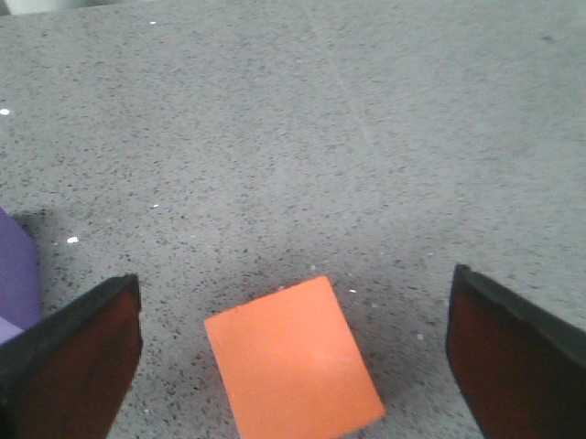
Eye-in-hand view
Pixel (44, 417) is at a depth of 2.5 inches.
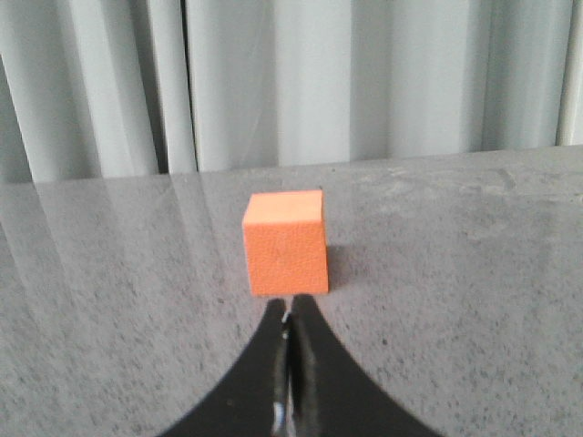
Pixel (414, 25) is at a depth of 23.9 inches.
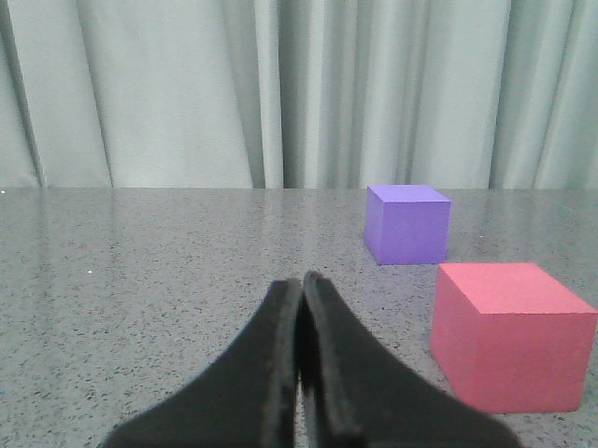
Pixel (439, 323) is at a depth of 10.9 inches.
